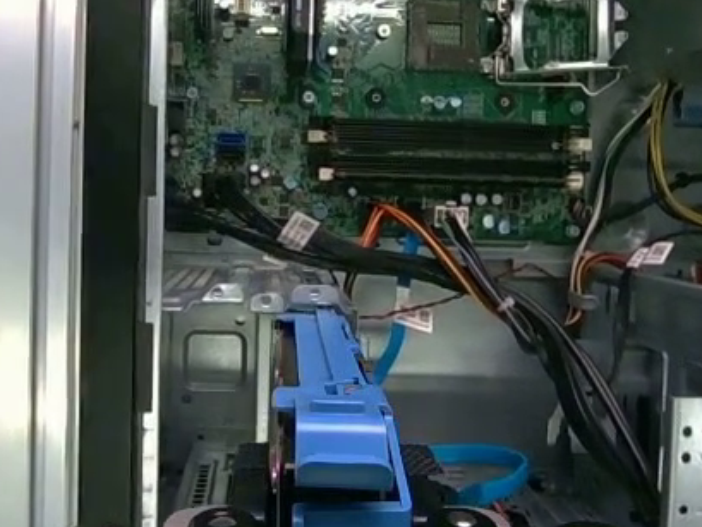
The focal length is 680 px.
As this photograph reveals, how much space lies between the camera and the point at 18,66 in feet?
1.239

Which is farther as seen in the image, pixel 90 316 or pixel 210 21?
pixel 210 21

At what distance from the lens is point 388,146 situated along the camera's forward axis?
38.5 centimetres

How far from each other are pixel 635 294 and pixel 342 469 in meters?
0.265

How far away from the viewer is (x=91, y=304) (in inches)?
8.94

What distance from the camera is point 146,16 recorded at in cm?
22.2

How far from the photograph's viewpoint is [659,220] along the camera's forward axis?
1.376 feet

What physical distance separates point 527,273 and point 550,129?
8.5cm

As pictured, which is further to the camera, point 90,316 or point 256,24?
point 256,24

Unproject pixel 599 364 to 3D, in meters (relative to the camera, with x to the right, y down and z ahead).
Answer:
(0.125, 0.051, 0.362)

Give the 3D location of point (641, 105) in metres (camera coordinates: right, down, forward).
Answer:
(0.167, -0.092, 0.404)

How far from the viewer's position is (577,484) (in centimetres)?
42.4

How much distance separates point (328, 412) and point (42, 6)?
34.6cm

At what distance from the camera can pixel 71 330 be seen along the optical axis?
40.0 centimetres

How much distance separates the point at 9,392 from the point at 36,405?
18 millimetres

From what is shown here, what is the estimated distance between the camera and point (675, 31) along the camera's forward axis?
13.17 inches

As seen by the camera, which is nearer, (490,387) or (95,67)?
(95,67)

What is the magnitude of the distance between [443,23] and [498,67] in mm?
41

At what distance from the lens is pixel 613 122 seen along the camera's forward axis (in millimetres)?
415

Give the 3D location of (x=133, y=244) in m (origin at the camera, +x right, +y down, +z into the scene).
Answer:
(-0.074, -0.006, 0.227)

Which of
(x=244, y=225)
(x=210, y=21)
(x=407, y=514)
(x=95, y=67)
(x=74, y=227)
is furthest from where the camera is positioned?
(x=74, y=227)

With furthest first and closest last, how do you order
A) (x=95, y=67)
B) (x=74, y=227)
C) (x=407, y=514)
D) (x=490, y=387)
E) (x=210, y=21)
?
(x=490, y=387) → (x=74, y=227) → (x=210, y=21) → (x=95, y=67) → (x=407, y=514)

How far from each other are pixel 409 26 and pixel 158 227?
0.219 m
